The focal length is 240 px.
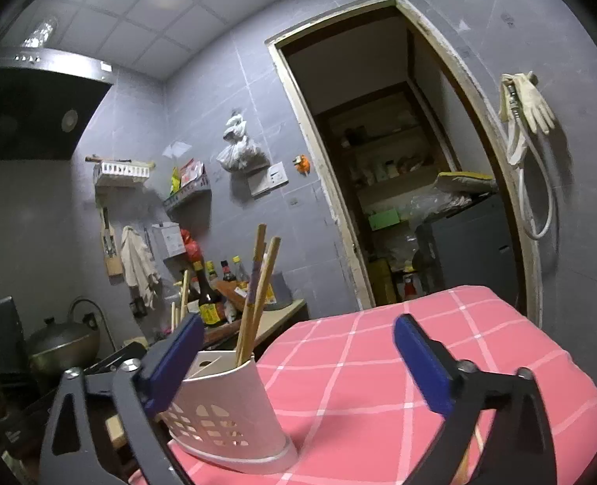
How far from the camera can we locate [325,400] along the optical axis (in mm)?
261

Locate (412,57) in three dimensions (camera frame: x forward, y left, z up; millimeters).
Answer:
(1285, -873, 1421)

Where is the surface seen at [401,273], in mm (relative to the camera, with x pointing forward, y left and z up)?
(1873, -860, -257)

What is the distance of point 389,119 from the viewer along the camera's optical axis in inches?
74.71

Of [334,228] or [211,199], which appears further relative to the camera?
[211,199]

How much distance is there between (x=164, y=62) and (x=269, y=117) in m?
0.965

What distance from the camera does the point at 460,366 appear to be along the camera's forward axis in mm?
63

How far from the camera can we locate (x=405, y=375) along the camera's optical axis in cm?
25.5

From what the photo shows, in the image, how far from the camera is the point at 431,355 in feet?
0.240

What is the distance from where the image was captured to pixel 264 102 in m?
0.935

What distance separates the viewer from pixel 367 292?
2.824 feet

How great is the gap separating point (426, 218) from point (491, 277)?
0.491 metres

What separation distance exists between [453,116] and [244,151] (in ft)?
4.531

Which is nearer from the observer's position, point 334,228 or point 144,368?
point 144,368

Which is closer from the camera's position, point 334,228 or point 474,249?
point 334,228

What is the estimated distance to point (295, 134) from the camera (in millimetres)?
902

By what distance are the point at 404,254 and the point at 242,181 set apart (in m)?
1.507

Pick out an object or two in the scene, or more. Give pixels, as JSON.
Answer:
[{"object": "chopstick", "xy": [463, 471]}, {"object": "range hood", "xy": [43, 113]}]
